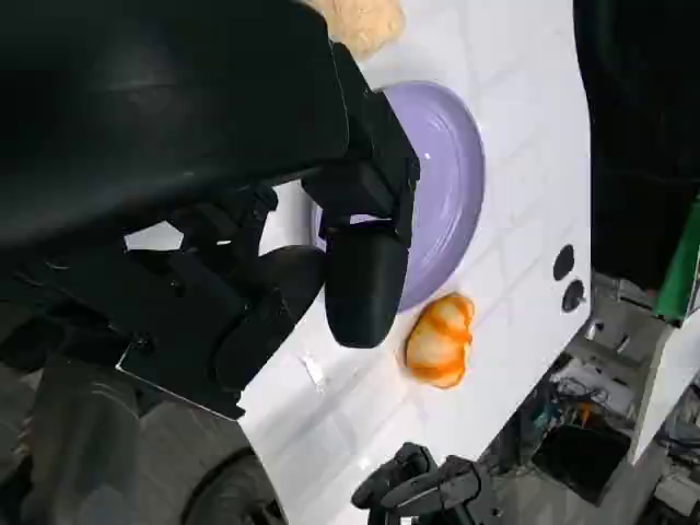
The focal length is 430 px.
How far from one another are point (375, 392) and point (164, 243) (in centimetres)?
27.5

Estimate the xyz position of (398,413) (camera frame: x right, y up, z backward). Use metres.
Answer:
(0.049, -0.172, -0.493)

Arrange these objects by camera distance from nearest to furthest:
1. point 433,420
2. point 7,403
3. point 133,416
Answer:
point 133,416, point 433,420, point 7,403

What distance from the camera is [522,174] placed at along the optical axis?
0.508 meters

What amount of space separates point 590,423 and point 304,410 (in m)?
2.661

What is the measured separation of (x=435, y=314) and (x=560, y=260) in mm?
300

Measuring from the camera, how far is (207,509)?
1236mm

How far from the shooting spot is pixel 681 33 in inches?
26.10

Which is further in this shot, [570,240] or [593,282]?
[593,282]

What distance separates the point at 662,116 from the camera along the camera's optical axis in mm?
745

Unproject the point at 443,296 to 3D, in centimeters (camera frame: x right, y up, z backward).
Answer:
(9.7, -3.6, -47.8)

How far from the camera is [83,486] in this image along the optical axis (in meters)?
0.391

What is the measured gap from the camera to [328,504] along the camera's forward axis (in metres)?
0.459

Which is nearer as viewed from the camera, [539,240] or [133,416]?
[133,416]

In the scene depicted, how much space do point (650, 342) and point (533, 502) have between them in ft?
4.392

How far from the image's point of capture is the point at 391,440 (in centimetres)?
49.8

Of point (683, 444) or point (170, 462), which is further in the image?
point (683, 444)

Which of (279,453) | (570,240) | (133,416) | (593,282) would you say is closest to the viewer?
(279,453)

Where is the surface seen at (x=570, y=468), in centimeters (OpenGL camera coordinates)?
(119.2, -114.1, -236.7)

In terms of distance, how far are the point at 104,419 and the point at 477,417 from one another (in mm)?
479

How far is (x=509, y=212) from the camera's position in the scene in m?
0.515

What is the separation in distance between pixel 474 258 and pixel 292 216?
253 mm

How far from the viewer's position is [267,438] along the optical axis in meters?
0.375
